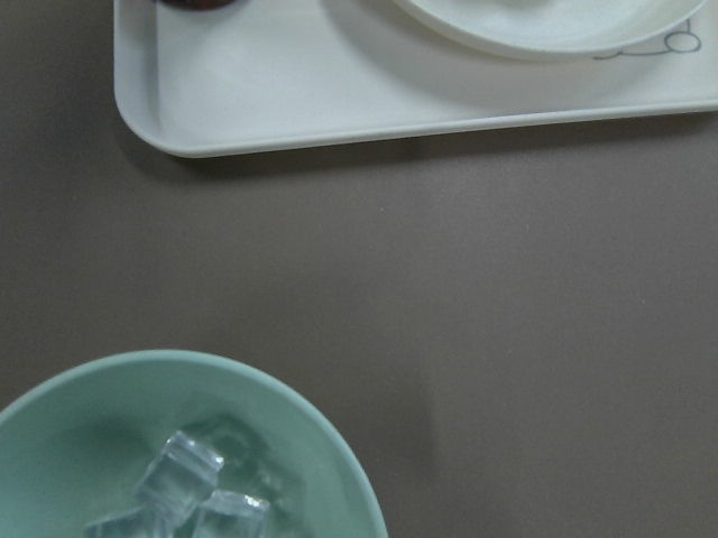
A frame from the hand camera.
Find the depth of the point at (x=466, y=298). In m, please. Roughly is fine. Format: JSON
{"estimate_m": 0.22}

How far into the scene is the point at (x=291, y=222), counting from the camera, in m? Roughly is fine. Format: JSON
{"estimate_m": 0.22}

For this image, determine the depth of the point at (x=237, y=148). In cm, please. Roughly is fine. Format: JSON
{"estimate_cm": 22}

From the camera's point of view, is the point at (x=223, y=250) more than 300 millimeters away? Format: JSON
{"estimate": false}

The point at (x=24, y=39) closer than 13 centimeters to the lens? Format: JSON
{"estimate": false}

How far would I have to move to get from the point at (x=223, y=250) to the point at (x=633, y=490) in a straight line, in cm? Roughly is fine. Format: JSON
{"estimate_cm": 19}

